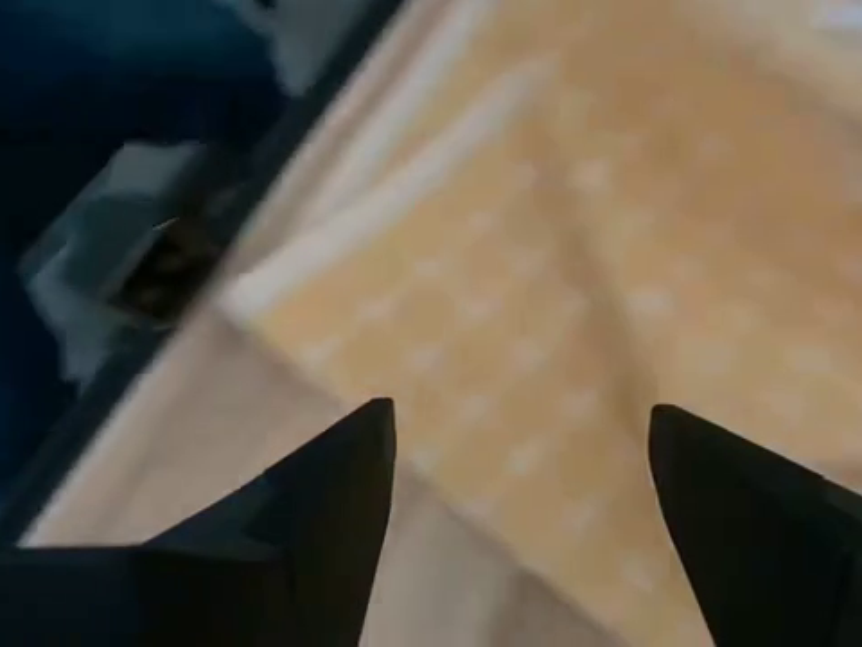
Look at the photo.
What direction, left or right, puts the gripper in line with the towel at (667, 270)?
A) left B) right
B) right
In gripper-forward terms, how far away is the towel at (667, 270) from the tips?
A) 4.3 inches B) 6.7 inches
B) 6.7 inches
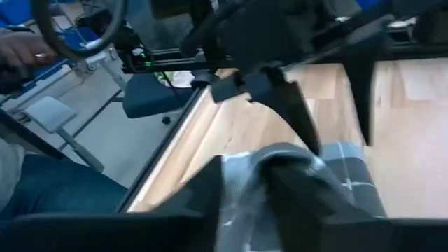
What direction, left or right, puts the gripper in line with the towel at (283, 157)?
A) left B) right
B) right
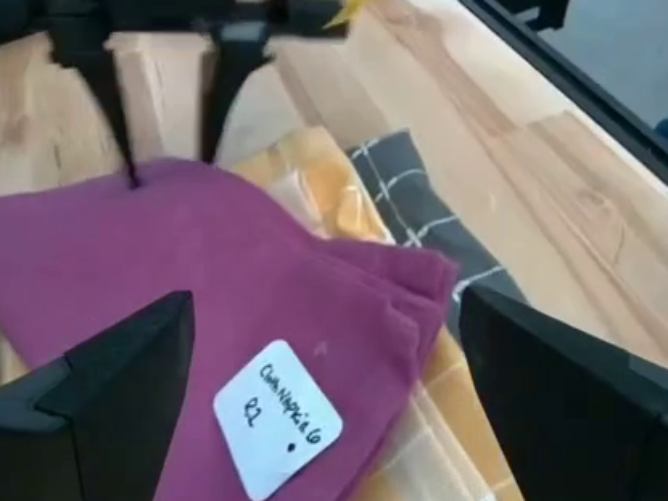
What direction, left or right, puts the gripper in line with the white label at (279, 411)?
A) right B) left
B) left
